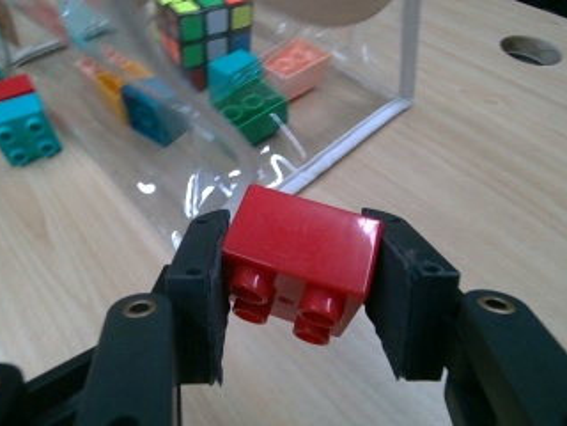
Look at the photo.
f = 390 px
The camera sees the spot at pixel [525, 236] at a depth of 218 millimetres.
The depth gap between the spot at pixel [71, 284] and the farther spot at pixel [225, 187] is 44 millimetres.
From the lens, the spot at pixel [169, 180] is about 227 millimetres away.
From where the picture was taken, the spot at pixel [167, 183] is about 225 millimetres away.
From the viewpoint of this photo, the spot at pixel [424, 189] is 235 millimetres away.
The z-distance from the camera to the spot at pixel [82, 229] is 202 millimetres.
